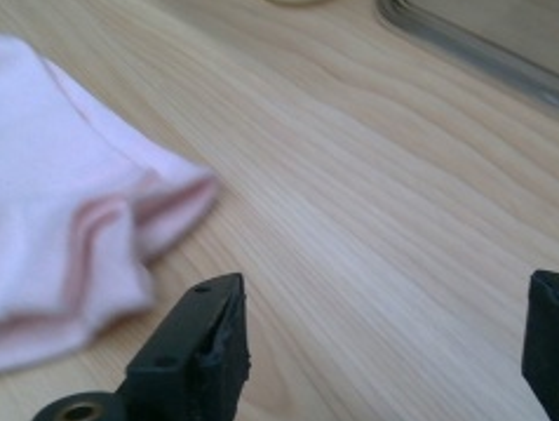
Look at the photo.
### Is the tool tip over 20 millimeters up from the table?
Yes

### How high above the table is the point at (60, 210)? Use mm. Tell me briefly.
Its height is 17 millimeters.

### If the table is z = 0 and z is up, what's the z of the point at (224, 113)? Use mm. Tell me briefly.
Its height is 0 millimeters.

